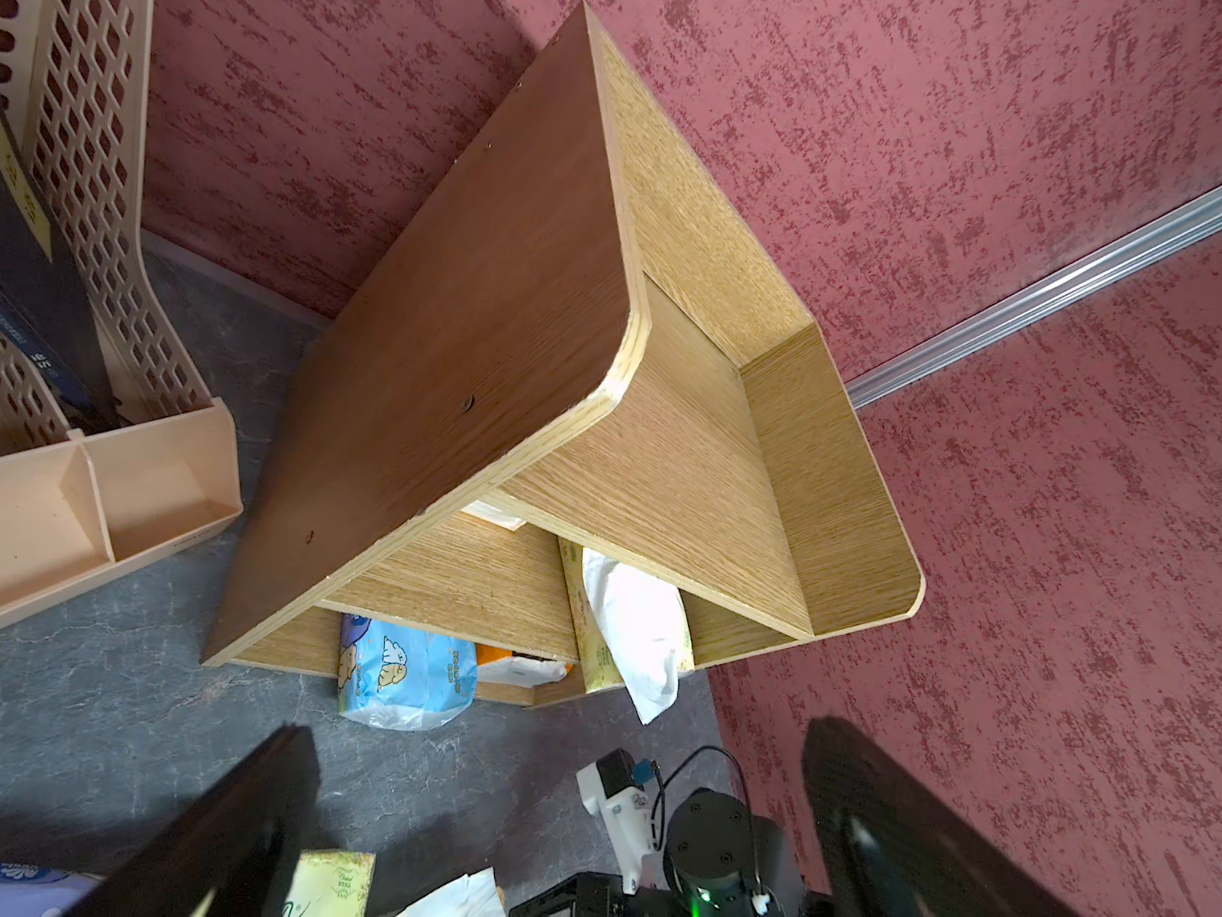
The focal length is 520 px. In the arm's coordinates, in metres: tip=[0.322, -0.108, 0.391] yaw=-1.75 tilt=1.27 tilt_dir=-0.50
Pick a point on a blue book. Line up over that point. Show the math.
Blue book: at (14, 269)
Where the gripper would land: (109, 843)
Error right in the picture ≈ -0.167 m
Error up in the picture ≈ 0.222 m
Picture right, in the arm's axes = (cos(yaw), sin(yaw)) = (cos(-1.75), sin(-1.75)) = (-0.178, -0.984)
Picture up, in the arm's axes = (-sin(yaw), cos(yaw)) = (0.984, -0.178)
Move = error right · picture right + error up · picture up = -0.167 · (-0.178, -0.984) + 0.222 · (0.984, -0.178) = (0.248, 0.125) m
Target = tip + move = (0.322, -0.108) + (0.248, 0.125) = (0.570, 0.017) m
Length of the move = √(0.248² + 0.125²) = 0.278 m
Lined up to begin with (within 0.02 m)? 0.278 ≥ 0.02, so no
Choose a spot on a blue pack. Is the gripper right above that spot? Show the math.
Blue pack: at (407, 673)
Where the gripper would land: (109, 843)
Error right in the picture ≈ 0.142 m
Error up in the picture ≈ 0.108 m
Picture right, in the arm's axes = (cos(yaw), sin(yaw)) = (cos(-1.75), sin(-1.75)) = (-0.178, -0.984)
Picture up, in the arm's axes = (-sin(yaw), cos(yaw)) = (0.984, -0.178)
Move = error right · picture right + error up · picture up = 0.142 · (-0.178, -0.984) + 0.108 · (0.984, -0.178) = (0.081, -0.159) m
Target = tip + move = (0.322, -0.108) + (0.081, -0.159) = (0.403, -0.267) m
Length of the move = √(0.081² + (-0.159)²) = 0.178 m
Lined up (within 0.02 m)? 0.178 ≥ 0.02, so no
